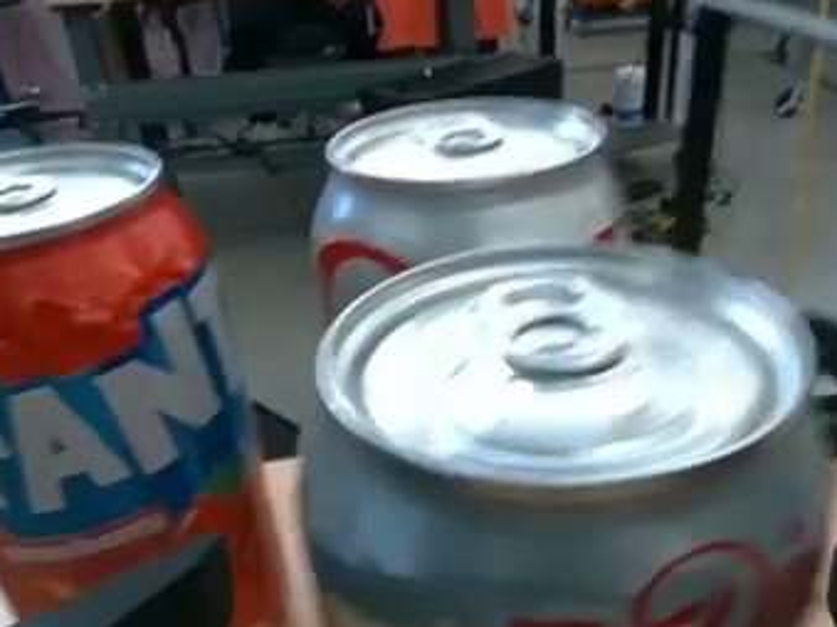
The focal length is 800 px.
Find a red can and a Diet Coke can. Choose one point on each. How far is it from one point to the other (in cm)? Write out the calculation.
Red can: at (45, 336), depth ≈ 13.7 cm
Diet Coke can: at (472, 174), depth ≈ 14.4 cm
Difference across the image ≈ 8.0 cm
Depth difference = 14.4 - 13.7 = 0.7 cm
Distance = sqrt(difference across the image^2 + depth difference^2) = sqrt(8.0^2 + 0.7^2) = 8.0 cm
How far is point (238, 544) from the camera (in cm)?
18.8
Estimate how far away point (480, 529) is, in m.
0.080
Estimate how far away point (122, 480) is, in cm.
15.7
